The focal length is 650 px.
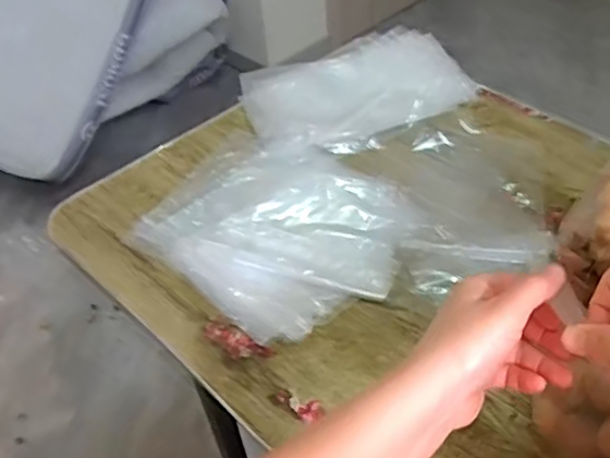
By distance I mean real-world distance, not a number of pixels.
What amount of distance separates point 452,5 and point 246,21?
0.890 m

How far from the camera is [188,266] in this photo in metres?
0.656

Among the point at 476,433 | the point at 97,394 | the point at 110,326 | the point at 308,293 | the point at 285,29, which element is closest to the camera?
the point at 476,433

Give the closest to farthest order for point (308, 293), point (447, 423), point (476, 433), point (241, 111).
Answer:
point (447, 423) < point (476, 433) < point (308, 293) < point (241, 111)

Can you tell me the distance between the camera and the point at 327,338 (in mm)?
593

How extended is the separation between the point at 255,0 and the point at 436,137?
1.413 metres

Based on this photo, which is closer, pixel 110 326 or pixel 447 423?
pixel 447 423

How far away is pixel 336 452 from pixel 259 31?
189.8cm

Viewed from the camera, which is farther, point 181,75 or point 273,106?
point 181,75

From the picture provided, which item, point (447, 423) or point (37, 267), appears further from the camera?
point (37, 267)

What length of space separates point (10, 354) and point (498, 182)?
1286 mm

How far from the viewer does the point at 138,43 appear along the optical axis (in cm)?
178.0

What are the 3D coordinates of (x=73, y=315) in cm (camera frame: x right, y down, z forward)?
(-54.4, 20.5, 160.2)

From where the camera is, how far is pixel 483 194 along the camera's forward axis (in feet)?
2.355

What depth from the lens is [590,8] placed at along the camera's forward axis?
241.0 cm

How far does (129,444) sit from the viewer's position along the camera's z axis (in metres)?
1.422

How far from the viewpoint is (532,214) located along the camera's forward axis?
0.689 meters

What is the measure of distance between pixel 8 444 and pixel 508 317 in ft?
4.506

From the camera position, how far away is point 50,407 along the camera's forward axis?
4.936 feet

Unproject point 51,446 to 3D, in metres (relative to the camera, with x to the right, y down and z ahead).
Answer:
(-0.512, 0.443, 1.381)

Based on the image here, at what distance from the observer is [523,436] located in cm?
51.8

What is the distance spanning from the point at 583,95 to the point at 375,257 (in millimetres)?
1636

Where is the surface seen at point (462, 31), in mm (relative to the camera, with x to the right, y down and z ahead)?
(616, -775, 2511)
